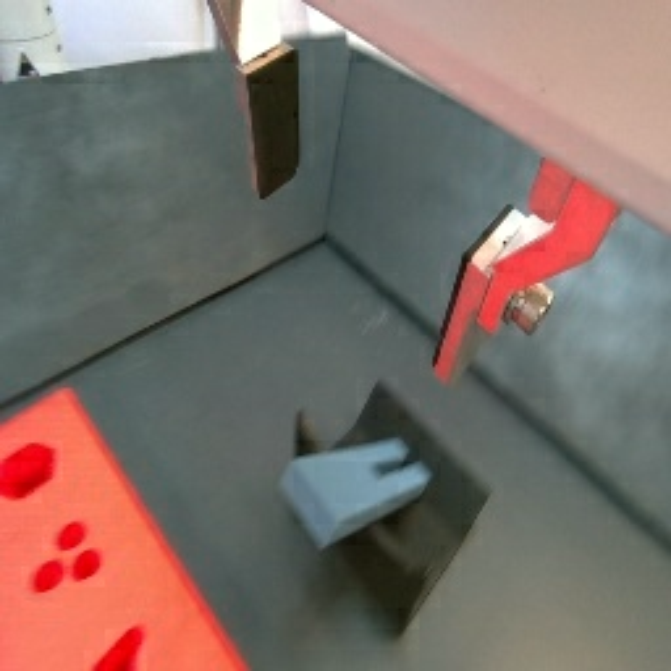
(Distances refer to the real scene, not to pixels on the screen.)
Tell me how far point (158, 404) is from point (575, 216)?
0.375 metres

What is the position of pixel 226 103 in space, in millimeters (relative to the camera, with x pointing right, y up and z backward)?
(-122, 213, -493)

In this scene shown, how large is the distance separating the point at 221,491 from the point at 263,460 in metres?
0.041

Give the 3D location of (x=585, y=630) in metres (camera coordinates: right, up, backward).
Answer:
(0.194, -0.165, -0.306)

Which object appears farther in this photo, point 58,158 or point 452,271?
point 452,271

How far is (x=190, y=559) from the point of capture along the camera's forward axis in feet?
1.006

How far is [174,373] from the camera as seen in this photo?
0.410 m

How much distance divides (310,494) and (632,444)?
1.064ft

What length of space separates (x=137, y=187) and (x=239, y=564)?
0.309m

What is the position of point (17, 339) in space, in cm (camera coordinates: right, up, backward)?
(-28.2, -0.1, -36.9)

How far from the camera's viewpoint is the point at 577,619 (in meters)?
0.309

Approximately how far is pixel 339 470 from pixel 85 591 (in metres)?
0.160

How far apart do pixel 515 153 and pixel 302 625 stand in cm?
43.0

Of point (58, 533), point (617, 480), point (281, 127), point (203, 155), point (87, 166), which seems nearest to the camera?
point (281, 127)

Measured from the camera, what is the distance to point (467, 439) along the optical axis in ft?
1.313

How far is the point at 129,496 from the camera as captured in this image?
27.7cm

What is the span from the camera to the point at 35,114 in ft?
1.265

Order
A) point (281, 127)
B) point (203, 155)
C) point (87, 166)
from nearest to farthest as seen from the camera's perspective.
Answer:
point (281, 127), point (87, 166), point (203, 155)

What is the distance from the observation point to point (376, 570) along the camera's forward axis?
0.931 feet

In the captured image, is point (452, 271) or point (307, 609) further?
point (452, 271)

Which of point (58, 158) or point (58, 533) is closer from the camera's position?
point (58, 533)

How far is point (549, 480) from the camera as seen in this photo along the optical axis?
1.252 ft

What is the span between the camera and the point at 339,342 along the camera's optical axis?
461 millimetres
